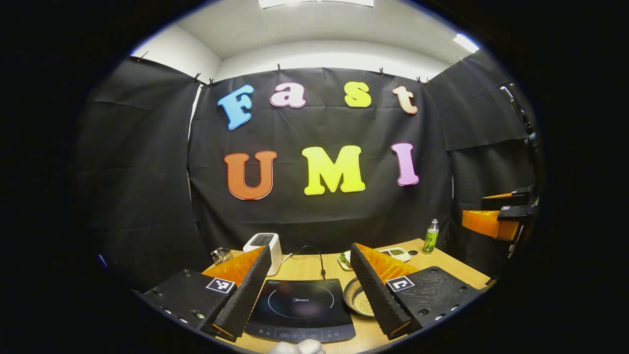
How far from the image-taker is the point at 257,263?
0.345 feet

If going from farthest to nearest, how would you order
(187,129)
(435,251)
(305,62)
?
(305,62), (187,129), (435,251)

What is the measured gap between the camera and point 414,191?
823 mm

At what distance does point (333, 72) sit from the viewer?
2.752 ft

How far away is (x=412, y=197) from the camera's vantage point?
2.696 ft

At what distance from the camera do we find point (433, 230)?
1.691ft

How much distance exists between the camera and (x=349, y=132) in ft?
2.75

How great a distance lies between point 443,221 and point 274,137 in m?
1.28

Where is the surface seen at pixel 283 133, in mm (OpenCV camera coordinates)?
(-168, -291, 817)

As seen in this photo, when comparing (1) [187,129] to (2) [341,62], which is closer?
(1) [187,129]

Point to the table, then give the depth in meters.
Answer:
(304,268), 0.604 meters

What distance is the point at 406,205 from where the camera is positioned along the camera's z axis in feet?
2.69

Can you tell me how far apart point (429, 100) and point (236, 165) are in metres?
1.49

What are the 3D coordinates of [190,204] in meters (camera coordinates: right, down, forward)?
(-0.721, 0.160, 0.705)

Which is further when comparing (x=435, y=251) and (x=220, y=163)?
(x=220, y=163)

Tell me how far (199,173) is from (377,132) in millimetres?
1085

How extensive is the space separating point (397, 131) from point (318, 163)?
56.5 centimetres

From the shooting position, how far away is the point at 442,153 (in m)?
0.82
